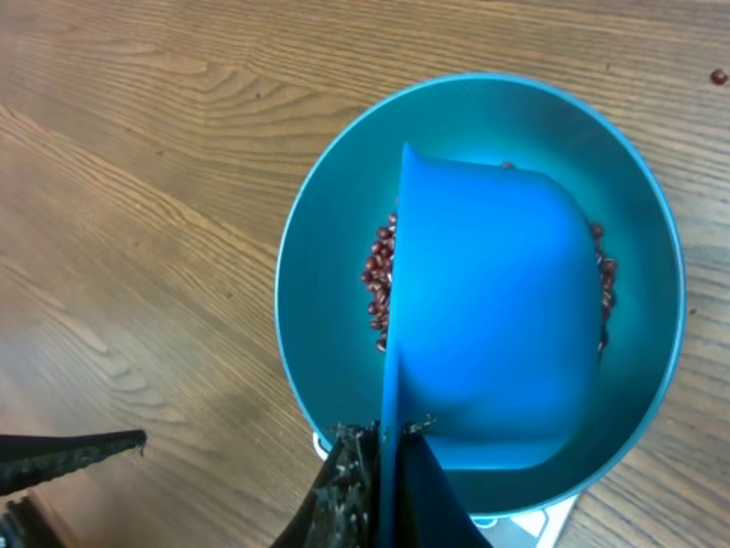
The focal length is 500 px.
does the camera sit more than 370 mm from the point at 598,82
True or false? False
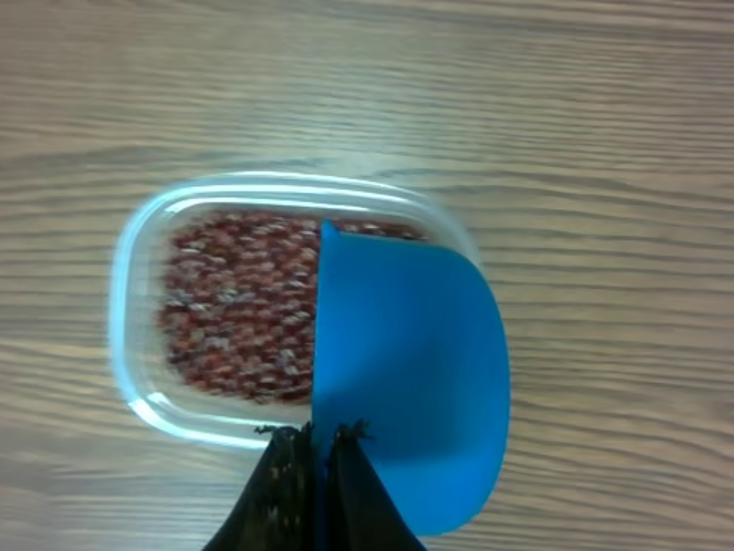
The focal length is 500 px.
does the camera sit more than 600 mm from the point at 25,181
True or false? False
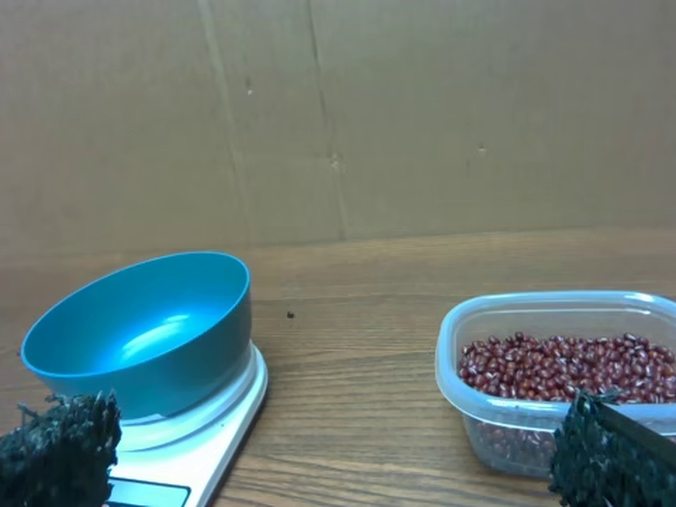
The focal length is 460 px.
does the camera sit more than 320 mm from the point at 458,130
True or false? True
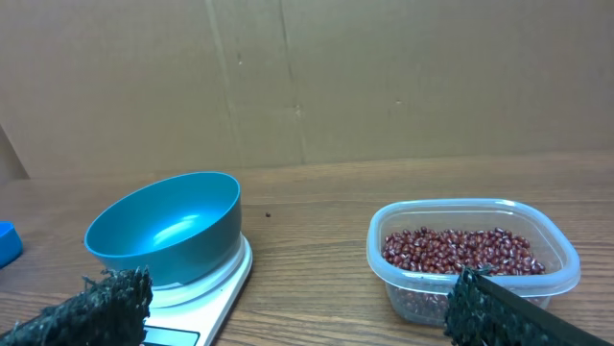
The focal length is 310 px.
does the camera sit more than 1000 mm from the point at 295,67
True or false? False
